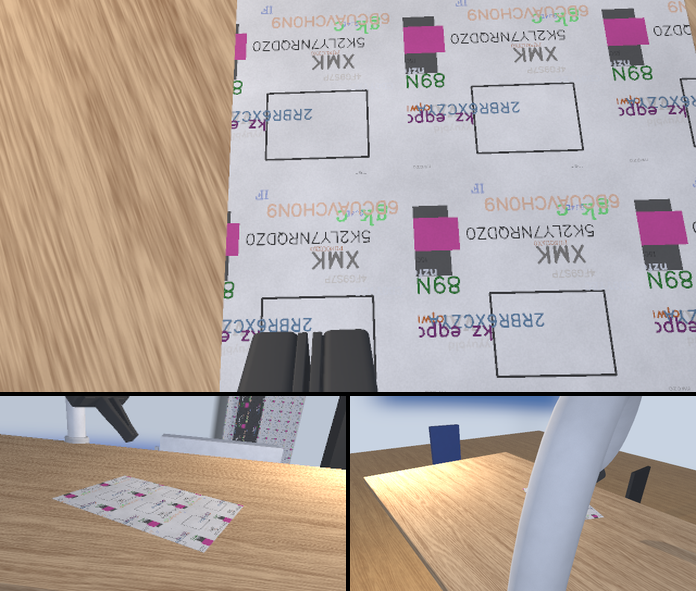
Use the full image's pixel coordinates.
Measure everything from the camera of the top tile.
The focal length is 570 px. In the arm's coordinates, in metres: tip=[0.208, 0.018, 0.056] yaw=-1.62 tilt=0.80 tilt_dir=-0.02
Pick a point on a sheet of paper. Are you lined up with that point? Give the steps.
Sheet of paper: pixel (468, 189)
Spot straight below the gripper: (339, 370)
Error right in the picture ~ 0.058 m
Error up in the picture ~ 0.072 m
Picture right, in the arm's axes = (cos(yaw), sin(yaw)) = (cos(-1.62), sin(-1.62)) = (-0.049, -0.999)
Picture up, in the arm's axes = (-sin(yaw), cos(yaw)) = (0.999, -0.049)
Move = error right * picture right + error up * picture up = 0.058 * (-0.049, -0.999) + 0.072 * (0.999, -0.049) = (0.069, -0.061) m
New position = tip + move = (0.208, 0.018) + (0.069, -0.061) = (0.277, -0.043) m
Length of the move = sqrt(0.069**2 + (-0.061)**2) = 0.092 m
Lined up (within 0.02 m)? 0.092 >= 0.02, so no
